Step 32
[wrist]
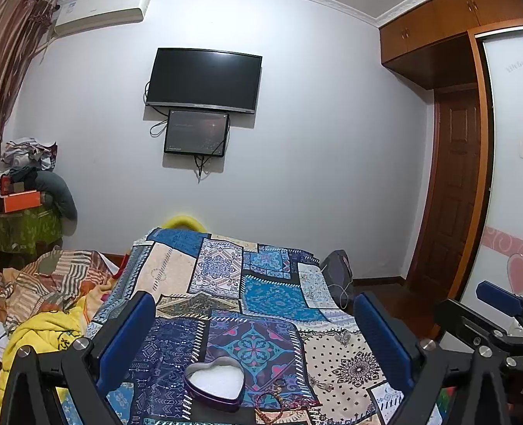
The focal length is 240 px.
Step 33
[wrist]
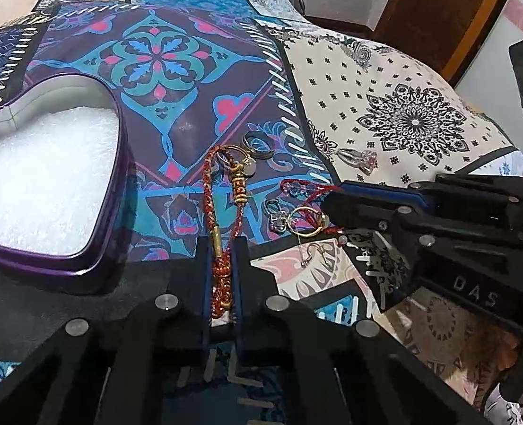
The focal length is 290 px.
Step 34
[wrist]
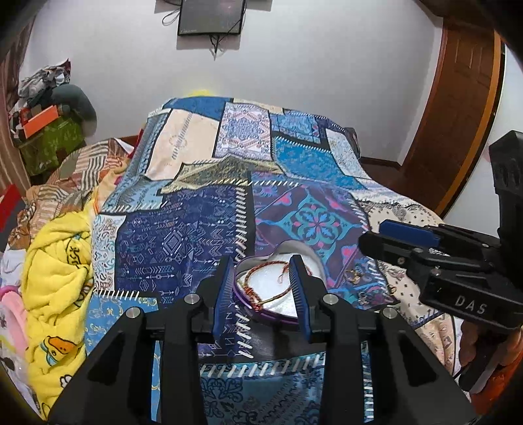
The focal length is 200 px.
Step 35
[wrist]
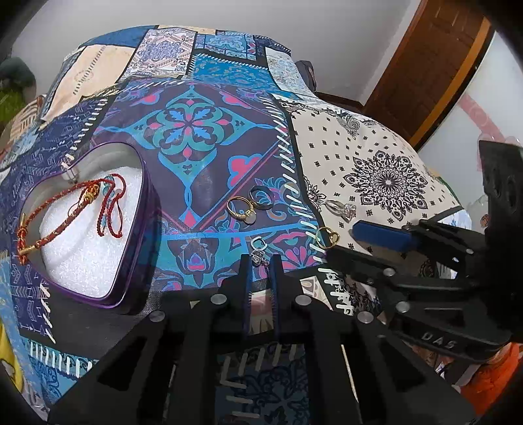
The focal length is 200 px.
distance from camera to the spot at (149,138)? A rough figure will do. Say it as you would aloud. Fourteen centimetres.
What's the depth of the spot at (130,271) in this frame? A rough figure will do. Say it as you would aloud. Seven centimetres.
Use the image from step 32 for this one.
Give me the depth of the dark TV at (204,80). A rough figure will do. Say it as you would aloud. One hundred thirty-six centimetres.
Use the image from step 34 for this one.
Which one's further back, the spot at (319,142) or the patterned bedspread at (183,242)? The spot at (319,142).
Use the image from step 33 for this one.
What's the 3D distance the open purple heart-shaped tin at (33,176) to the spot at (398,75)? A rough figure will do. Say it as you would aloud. Thirty-two centimetres.
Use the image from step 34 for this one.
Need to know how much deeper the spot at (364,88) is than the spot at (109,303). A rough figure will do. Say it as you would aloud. One hundred nine centimetres.
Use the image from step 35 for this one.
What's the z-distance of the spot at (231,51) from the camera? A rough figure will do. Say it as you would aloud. Forty-five centimetres.
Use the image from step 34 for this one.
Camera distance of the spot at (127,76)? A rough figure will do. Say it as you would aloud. Ninety-two centimetres.
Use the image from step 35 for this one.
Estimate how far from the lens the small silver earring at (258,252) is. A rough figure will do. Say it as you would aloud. Thirteen centimetres.
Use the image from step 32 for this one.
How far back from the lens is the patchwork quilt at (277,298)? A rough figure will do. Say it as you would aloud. Seventy-seven centimetres.
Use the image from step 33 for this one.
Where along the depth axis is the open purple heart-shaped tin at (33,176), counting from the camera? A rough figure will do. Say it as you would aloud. Nine centimetres.
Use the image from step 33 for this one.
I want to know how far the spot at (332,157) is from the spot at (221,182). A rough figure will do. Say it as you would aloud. Nine centimetres.
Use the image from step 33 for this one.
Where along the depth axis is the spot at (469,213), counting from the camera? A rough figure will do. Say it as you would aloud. Thirteen centimetres.
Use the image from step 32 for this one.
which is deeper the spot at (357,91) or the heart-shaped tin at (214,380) The spot at (357,91).
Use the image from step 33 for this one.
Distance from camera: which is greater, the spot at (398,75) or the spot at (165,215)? The spot at (398,75).
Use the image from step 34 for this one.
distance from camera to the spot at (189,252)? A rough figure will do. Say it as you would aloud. Twenty-two centimetres.
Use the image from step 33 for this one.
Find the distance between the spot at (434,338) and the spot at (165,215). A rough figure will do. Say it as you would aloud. Sixteen centimetres.
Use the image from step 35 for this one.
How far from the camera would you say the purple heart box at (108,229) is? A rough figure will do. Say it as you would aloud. Eight centimetres.
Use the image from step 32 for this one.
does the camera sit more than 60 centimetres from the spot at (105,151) Yes.
